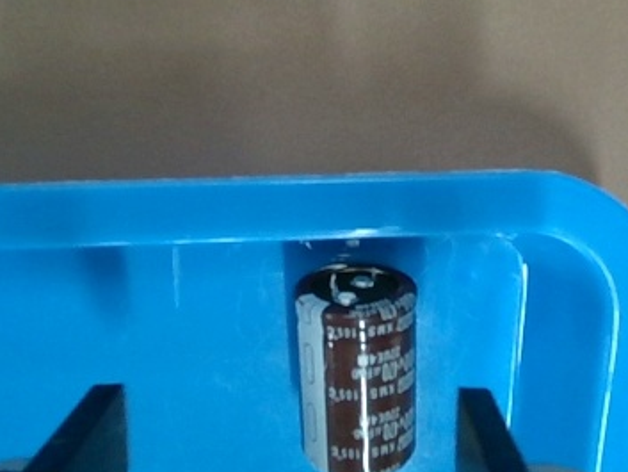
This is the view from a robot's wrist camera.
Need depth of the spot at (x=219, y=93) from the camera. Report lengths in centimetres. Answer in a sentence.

The spot at (x=219, y=93) sits about 16.9 cm away.

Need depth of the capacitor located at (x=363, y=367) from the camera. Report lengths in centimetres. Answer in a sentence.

The capacitor located at (x=363, y=367) sits about 16.3 cm away.

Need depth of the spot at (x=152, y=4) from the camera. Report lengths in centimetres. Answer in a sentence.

The spot at (x=152, y=4) sits about 16.0 cm away.

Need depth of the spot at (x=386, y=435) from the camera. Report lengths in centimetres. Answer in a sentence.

The spot at (x=386, y=435) sits about 17.1 cm away.

